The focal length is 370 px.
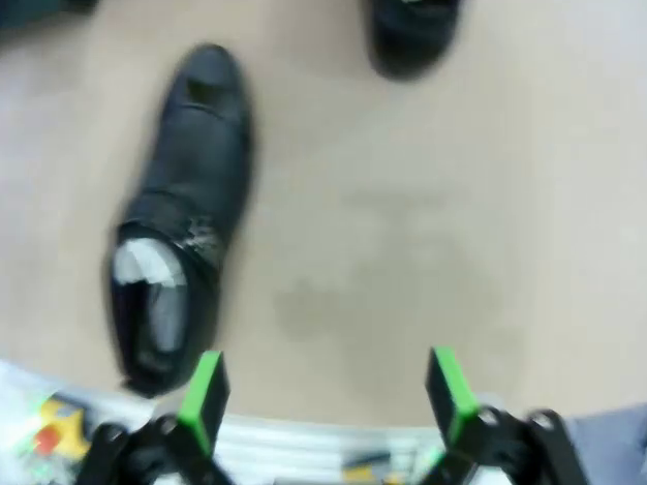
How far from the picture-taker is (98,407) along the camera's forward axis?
47.1cm

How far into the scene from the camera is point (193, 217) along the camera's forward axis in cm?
23.8

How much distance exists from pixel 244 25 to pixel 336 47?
0.084 m

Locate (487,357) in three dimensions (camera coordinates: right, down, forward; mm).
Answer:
(151, 105, 312)

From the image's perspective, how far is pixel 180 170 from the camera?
242 mm

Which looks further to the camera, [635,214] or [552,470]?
[635,214]

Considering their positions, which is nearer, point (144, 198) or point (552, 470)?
point (552, 470)

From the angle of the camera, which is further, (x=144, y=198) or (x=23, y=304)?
(x=23, y=304)

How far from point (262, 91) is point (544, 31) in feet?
0.924

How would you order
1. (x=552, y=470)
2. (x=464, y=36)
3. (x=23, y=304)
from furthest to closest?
(x=23, y=304) → (x=464, y=36) → (x=552, y=470)

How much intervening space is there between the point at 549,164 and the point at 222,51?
299mm

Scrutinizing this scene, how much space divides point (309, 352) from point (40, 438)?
450 millimetres

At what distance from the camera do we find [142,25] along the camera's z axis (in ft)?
0.945

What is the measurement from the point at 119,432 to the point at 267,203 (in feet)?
0.777

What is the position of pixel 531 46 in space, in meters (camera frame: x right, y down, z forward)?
(0.199, -0.189, 0.286)

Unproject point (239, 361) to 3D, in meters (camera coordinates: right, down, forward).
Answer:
(-0.074, 0.105, 0.315)

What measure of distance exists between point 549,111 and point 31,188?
1.696ft

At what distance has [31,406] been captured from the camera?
442 mm

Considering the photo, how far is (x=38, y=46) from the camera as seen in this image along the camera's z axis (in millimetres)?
288

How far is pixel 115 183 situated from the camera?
0.302 m

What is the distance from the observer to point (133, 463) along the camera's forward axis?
0.079 meters

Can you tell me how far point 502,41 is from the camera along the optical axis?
0.286 m

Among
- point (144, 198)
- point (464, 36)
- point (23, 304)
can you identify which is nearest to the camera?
point (144, 198)
